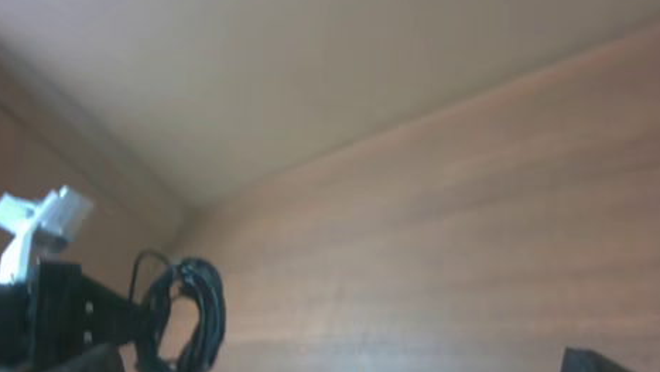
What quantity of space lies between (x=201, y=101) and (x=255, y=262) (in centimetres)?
33.7

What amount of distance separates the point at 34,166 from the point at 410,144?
0.75 metres

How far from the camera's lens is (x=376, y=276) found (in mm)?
502

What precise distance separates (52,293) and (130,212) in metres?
0.78

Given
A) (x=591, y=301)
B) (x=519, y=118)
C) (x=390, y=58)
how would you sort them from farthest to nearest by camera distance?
(x=390, y=58) > (x=519, y=118) > (x=591, y=301)

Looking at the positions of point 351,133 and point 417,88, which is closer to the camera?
point 417,88

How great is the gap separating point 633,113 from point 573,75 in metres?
0.12

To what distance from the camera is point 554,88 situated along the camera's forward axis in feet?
1.74

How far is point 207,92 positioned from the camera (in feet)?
2.78

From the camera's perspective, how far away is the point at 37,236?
33.2 cm

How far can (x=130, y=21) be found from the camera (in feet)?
2.58

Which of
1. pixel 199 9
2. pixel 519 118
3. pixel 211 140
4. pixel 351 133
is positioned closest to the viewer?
pixel 519 118

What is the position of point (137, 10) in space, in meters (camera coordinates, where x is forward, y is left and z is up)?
(0.764, 0.312, 0.284)

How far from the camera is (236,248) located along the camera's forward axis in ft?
2.66

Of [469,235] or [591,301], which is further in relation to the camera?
[469,235]

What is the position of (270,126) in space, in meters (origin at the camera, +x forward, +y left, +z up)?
(0.853, 0.108, 0.108)

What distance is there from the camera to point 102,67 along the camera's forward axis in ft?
2.95

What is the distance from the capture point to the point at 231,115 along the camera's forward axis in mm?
869

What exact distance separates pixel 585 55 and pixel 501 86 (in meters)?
0.11

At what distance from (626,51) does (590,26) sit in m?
0.06

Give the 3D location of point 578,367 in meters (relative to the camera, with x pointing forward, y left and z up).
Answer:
(0.087, -0.049, -0.036)

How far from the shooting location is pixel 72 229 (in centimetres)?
35.0

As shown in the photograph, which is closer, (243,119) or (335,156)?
(335,156)
